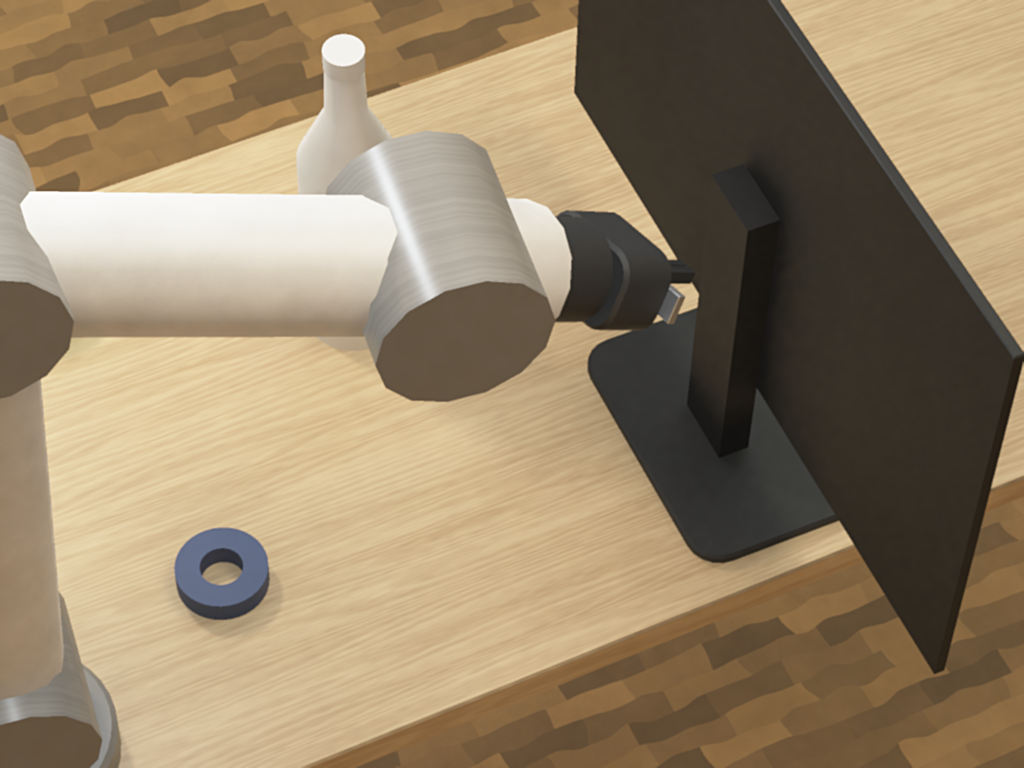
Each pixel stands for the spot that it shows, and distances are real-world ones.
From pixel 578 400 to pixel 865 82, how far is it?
1.356ft

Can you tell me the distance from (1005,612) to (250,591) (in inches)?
43.59

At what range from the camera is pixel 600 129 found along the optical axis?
2.34 meters

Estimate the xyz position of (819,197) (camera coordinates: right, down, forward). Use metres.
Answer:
(0.203, -0.123, 1.963)

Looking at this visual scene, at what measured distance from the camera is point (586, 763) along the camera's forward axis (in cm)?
291.0

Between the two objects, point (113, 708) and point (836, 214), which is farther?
point (113, 708)

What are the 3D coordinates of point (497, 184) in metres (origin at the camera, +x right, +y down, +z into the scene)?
(-0.009, -0.117, 1.749)

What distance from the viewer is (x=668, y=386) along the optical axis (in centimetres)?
228.8

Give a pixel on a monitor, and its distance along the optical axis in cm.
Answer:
[794, 309], 207.3 cm

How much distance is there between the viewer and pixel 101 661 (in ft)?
7.04

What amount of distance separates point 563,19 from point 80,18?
1.859ft

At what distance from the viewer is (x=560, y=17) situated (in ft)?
11.49

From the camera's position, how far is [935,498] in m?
1.95

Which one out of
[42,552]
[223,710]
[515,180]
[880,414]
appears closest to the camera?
[42,552]

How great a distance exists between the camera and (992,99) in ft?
8.15

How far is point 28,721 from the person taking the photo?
1.95 m

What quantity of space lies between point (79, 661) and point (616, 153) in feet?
1.98

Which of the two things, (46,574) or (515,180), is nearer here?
(46,574)
